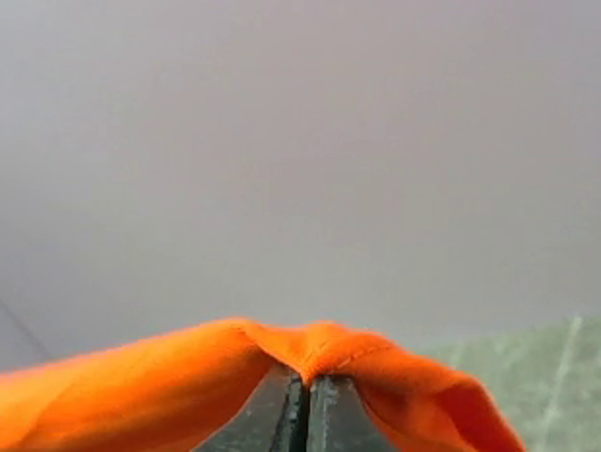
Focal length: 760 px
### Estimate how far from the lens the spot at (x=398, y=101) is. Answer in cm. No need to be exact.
84 cm

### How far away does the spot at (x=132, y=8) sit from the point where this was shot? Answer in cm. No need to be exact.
85 cm

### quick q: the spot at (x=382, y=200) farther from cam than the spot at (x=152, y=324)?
no

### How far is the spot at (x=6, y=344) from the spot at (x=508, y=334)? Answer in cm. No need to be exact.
76 cm

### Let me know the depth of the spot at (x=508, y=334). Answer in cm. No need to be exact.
98 cm

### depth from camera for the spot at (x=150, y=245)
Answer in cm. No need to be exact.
105 cm

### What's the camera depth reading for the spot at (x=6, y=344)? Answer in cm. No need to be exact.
120 cm

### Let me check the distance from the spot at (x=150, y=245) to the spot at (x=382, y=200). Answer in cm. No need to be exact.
34 cm

